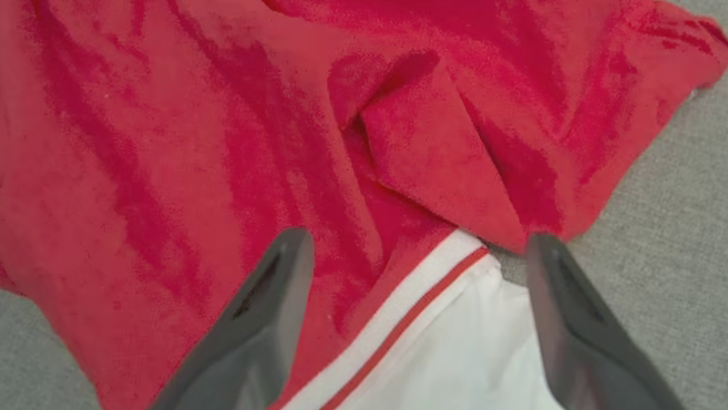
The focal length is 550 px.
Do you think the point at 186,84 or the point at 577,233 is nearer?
the point at 577,233

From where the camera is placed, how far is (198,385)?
0.075 meters

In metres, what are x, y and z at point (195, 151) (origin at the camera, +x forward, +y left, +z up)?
(0.227, 0.069, 0.022)

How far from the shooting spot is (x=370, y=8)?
0.735 ft

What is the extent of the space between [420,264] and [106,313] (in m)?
0.114

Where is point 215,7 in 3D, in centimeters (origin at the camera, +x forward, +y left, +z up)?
(23.1, 6.2, 8.3)

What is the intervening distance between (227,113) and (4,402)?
0.141 m

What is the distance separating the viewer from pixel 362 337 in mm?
178

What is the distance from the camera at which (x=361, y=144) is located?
209 mm

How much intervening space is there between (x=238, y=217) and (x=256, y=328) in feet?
0.444

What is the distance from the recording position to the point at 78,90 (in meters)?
0.241

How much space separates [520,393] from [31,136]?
8.26 inches

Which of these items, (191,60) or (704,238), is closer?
(704,238)

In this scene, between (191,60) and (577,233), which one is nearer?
(577,233)

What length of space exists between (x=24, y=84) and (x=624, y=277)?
0.837 feet

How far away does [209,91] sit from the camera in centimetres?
23.5

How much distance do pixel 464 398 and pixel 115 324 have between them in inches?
4.91

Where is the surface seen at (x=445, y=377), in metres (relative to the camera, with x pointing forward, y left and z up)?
(0.173, -0.026, -0.055)

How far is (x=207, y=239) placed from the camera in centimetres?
21.1

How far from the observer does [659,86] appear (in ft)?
0.675

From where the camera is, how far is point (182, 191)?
21.9cm
